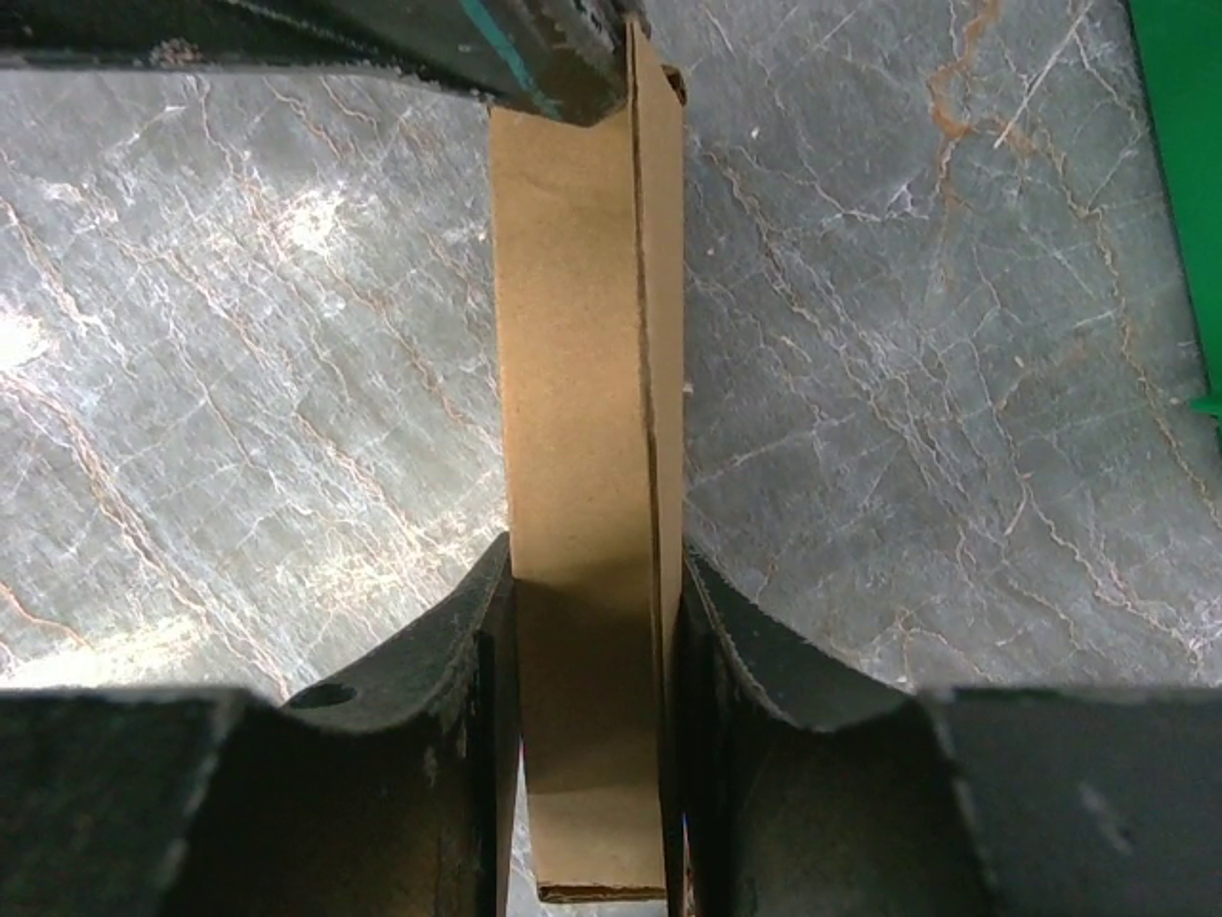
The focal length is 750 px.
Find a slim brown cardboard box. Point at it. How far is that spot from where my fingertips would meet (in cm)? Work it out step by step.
Where the fingertips would meet: at (596, 551), depth ≈ 14.9 cm
Slim brown cardboard box: at (587, 199), depth ≈ 10.4 cm
Forward = object depth − fingertip depth = 10.4 − 14.9 = -4.5 cm
Right of the fingertips ≈ -0.1 cm
Down from the fingertips ≈ -5.5 cm
Distance = √(forward² + right² + down²) = √((-4.5)² + (-0.1)² + (-5.5)²) = 7.1 cm
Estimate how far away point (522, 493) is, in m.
0.114
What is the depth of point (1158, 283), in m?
0.181
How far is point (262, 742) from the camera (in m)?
0.034
